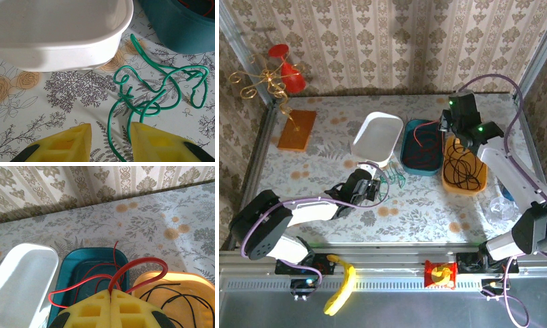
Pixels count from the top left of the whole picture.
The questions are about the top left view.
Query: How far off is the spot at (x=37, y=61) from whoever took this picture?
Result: 127 mm from the camera.
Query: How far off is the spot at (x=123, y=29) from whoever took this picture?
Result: 111 mm from the camera.
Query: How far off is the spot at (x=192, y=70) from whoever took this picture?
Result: 170 mm from the camera.
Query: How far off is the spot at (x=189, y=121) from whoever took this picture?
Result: 144 mm from the camera.
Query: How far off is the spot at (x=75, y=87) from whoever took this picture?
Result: 158 mm from the camera.
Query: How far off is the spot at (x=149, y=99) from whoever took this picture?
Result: 154 mm from the camera.
